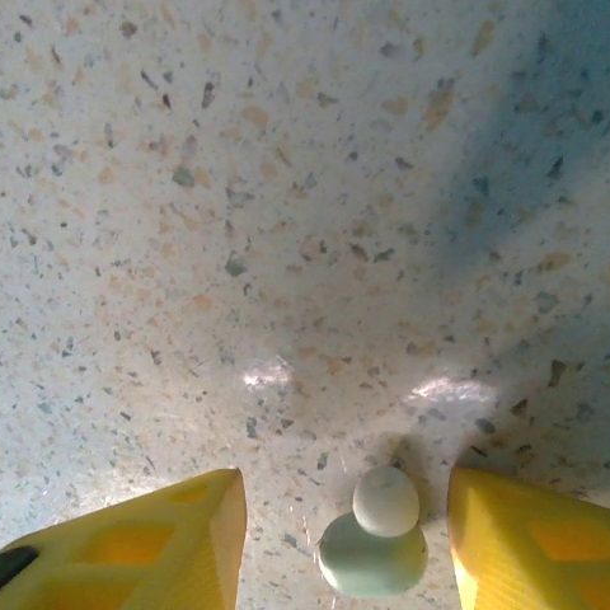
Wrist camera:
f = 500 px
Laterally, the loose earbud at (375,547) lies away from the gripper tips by 0.5 cm to the right.
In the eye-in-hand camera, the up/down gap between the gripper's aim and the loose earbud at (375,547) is 0.3 cm down.
